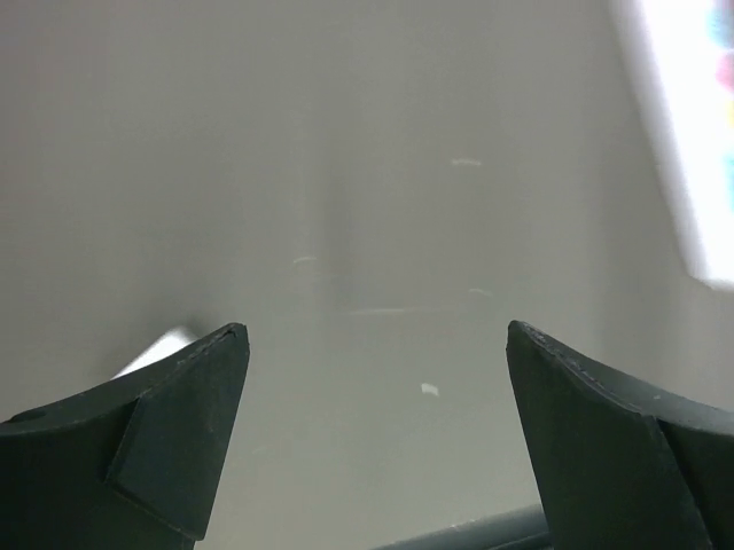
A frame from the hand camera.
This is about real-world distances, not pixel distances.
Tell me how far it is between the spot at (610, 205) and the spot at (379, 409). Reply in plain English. It comes to 0.278 meters.
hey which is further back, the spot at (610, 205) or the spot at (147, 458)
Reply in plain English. That would be the spot at (610, 205).
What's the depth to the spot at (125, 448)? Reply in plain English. Its depth is about 0.080 meters.
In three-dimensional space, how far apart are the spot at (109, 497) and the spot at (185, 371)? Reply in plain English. ~0.032 meters
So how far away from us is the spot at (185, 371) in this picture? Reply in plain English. Approximately 0.103 meters.
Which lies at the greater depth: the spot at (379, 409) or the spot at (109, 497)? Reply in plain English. The spot at (379, 409) is further.
